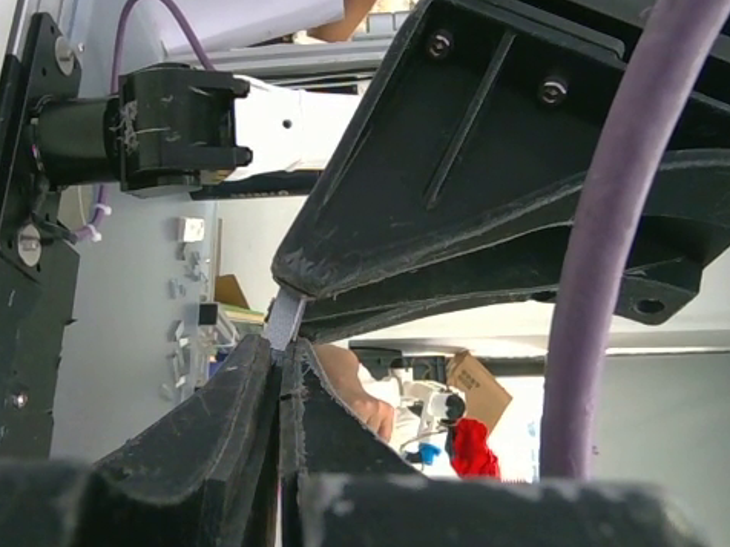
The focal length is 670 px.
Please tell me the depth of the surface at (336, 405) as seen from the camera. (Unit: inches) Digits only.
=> 4
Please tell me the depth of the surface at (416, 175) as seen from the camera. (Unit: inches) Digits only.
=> 6
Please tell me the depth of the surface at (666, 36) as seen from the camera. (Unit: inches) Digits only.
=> 3
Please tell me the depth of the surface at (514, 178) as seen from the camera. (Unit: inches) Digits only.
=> 6
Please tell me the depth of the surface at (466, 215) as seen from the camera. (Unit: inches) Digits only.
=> 6
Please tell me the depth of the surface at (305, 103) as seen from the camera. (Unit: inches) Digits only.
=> 18
